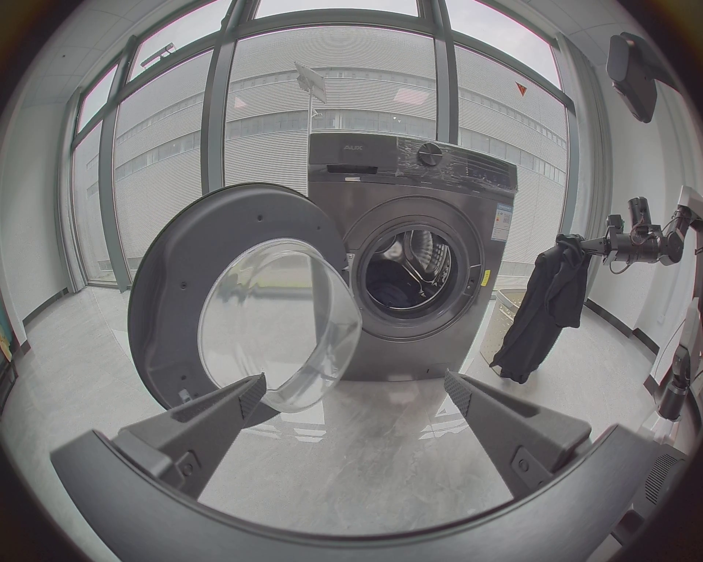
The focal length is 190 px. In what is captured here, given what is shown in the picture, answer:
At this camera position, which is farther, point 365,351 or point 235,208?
point 365,351

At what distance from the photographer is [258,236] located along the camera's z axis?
0.240 meters

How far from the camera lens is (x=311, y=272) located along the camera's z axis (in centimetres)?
33.6

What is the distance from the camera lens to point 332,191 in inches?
17.15

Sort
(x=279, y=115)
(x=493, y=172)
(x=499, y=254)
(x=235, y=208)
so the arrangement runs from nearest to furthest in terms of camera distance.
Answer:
(x=235, y=208) < (x=493, y=172) < (x=499, y=254) < (x=279, y=115)

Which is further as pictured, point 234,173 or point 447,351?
point 234,173

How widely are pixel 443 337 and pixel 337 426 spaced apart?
1.562 feet

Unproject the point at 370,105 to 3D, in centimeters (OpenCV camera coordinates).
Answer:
(11.7, -106.7, 89.6)

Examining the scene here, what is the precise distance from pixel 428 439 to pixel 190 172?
1.828 meters

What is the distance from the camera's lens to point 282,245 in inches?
11.10

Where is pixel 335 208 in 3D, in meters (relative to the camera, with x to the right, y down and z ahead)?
(-0.040, -0.177, 0.453)

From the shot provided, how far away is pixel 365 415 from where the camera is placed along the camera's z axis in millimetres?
580

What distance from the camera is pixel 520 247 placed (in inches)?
50.54

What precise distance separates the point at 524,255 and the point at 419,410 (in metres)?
1.636

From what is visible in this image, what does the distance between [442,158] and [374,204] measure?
0.688 ft

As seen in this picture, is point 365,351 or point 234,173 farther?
point 234,173

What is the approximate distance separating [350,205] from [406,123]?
0.978m

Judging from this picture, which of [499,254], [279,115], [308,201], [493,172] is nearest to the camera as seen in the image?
[308,201]

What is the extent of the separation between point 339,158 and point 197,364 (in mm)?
473

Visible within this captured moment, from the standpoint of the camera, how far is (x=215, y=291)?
203 mm

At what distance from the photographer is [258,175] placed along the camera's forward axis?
105.3cm

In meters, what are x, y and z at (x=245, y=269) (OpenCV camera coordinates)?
(-0.143, -0.015, 0.236)

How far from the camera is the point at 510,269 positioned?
4.482ft
